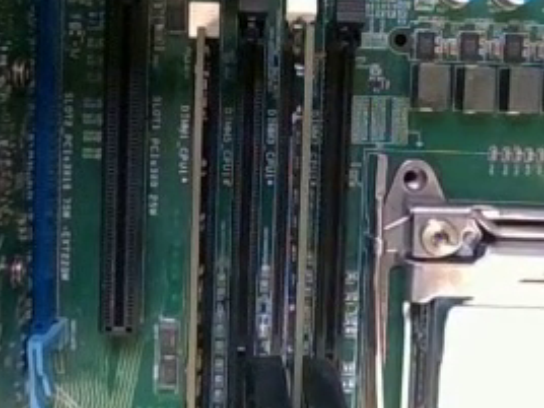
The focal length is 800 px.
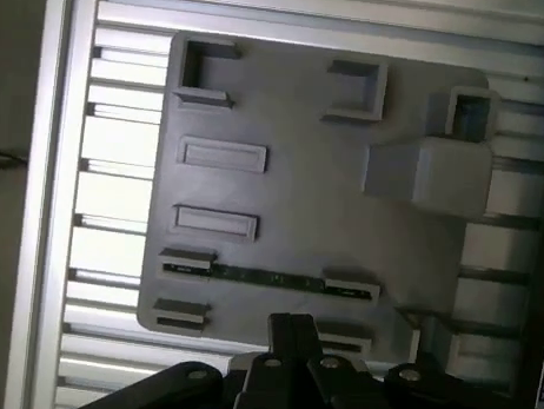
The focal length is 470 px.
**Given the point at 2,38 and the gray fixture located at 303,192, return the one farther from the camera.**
The point at 2,38

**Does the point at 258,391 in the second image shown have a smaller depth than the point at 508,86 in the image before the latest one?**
Yes

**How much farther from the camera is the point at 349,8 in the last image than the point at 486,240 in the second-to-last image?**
125 mm

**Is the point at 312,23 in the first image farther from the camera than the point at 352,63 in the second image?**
No

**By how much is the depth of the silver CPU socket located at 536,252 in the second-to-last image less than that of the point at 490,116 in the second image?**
90 mm

